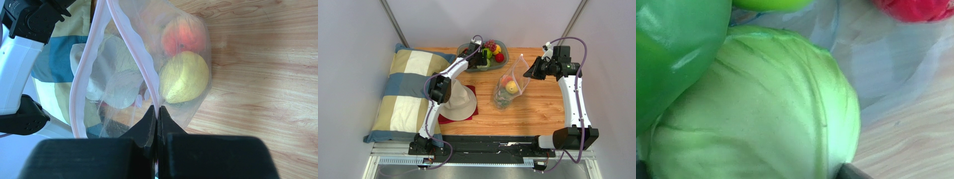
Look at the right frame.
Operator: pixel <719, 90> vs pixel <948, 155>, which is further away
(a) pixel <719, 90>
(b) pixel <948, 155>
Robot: (b) pixel <948, 155>
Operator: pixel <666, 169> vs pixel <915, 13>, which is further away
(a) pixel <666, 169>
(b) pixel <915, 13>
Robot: (b) pixel <915, 13>
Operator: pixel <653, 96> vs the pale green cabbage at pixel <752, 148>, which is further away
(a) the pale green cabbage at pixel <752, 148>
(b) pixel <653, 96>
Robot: (a) the pale green cabbage at pixel <752, 148>
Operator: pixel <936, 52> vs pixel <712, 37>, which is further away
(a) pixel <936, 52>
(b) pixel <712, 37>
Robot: (a) pixel <936, 52>
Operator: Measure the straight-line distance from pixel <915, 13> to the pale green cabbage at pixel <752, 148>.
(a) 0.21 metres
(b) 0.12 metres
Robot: (b) 0.12 metres
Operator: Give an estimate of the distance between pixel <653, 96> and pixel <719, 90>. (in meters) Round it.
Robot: 0.03 metres
